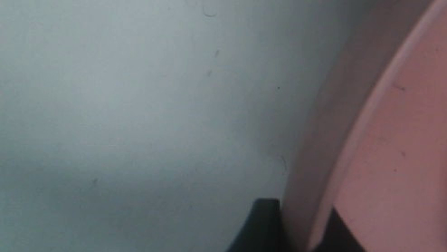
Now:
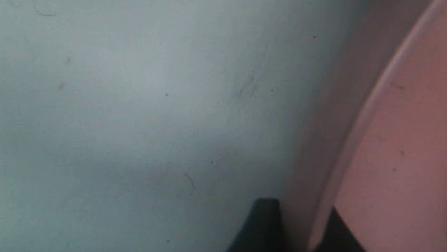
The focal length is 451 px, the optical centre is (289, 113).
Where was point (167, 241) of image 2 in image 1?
hidden
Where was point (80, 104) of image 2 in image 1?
[223, 85]
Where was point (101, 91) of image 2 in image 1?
[239, 75]
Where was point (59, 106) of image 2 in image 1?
[208, 85]
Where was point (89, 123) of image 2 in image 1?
[226, 101]
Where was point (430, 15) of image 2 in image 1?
moved
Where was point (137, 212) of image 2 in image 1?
[247, 181]
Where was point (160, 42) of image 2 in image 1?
[284, 39]
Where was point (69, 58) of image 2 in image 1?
[221, 46]
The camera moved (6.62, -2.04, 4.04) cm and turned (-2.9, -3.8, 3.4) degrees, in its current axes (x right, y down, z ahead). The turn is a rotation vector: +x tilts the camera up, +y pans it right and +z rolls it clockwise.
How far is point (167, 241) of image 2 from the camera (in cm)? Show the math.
In image 1: hidden, so can't triangulate
Depth by eye ≈ 22.5 cm
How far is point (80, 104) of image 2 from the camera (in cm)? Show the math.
In image 1: (223, 85)
Lens distortion: small
Without the rotation = (223, 85) rotated by (2.9, 3.8, -3.4) degrees = (251, 65)
Disparity in x = 251 - 80 = 171 px
Pixels from centre = 251 - 289 = -38 px
Depth = (focal length * move right - pixels from centre * move ahead) / disparity = (451 * 6.62 - (-38) * 4.04) / 171 = (2985.62 - (-153.52)) / 171 = 3139.14 / 171 = 18.4 cm
